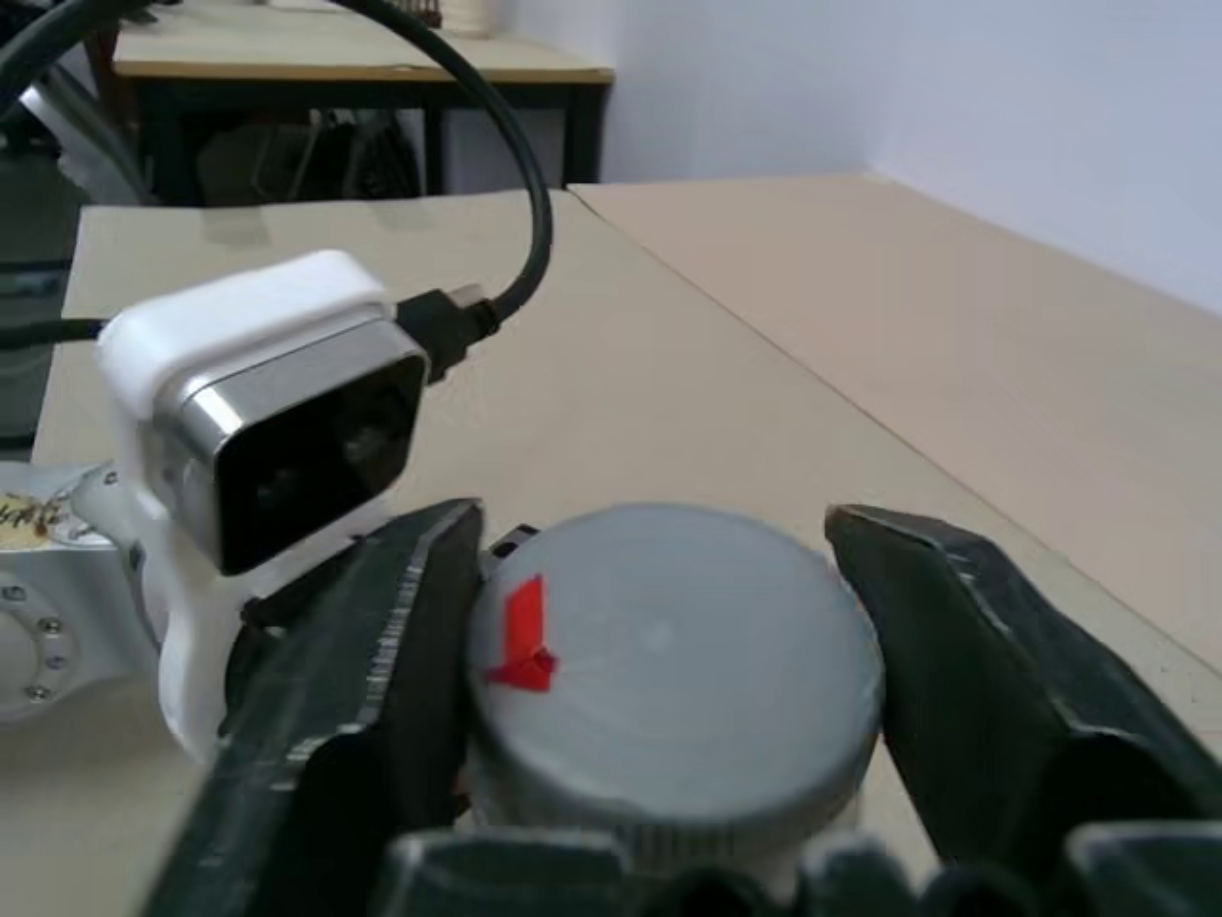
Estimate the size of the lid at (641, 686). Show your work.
True size ≈ 4.3 cm
Edges: (466, 673), (881, 704)
Size in the image = √((881 − 466)² + (704 − 673)²) = 416 px
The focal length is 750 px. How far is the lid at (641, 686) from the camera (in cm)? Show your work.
Depth = focal length × true size ÷ size in the image = 750 × 4.3 ÷ 416 = 7.8 cm
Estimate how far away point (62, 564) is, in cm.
16.7
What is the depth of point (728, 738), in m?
0.073
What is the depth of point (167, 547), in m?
0.134
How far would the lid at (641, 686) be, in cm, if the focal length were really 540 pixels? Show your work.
Depth = focal length × true size ÷ size in the image = 540 × 4.3 ÷ 416 = 5.6 cm
